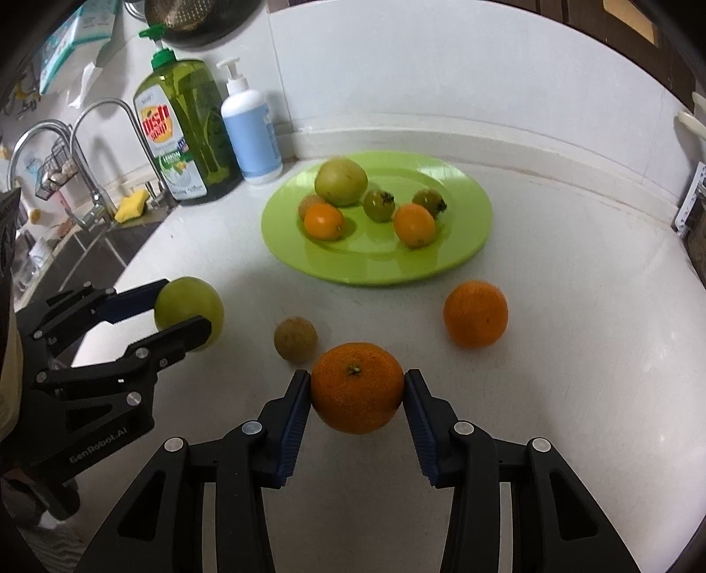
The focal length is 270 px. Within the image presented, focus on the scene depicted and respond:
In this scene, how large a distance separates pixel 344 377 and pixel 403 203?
0.681ft

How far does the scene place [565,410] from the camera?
0.416ft

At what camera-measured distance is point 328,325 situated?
0.612 feet

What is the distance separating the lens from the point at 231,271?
9.17 inches

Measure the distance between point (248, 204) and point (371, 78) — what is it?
0.23 m

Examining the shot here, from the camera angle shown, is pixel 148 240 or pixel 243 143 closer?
pixel 243 143

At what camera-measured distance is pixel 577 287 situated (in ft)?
0.59

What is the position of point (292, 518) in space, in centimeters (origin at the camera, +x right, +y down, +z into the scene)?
(-3.5, 11.8, 11.2)

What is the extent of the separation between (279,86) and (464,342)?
1.301 feet

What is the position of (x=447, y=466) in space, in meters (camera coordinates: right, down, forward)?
(0.025, 0.046, 0.063)

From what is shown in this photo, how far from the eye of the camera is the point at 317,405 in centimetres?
10.8

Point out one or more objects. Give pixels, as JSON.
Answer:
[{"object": "tap", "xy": [83, 168]}]

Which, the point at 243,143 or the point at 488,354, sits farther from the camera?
the point at 243,143

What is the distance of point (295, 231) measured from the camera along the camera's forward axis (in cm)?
23.5

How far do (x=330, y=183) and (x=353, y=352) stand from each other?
0.18 m

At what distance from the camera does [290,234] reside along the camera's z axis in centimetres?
23.1

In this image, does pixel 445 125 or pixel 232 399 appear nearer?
pixel 232 399

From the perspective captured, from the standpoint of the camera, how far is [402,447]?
133mm
